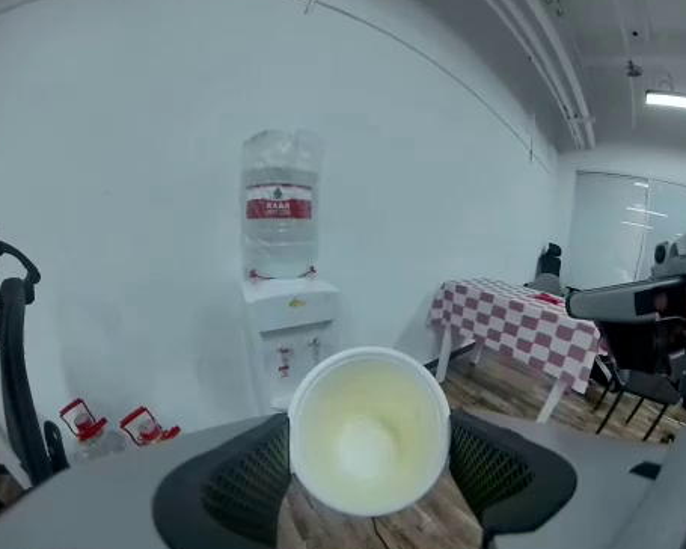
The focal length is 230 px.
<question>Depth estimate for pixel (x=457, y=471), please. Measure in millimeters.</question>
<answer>62</answer>
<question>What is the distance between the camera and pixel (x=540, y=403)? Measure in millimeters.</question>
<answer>1062</answer>
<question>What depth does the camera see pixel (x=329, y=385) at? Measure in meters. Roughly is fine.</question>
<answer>0.09</answer>
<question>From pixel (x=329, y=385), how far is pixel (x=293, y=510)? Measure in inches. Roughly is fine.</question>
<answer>39</answer>
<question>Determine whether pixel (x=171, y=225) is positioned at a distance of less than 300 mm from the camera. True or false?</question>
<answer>false</answer>
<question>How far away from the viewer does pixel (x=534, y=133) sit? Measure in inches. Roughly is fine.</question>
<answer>72</answer>
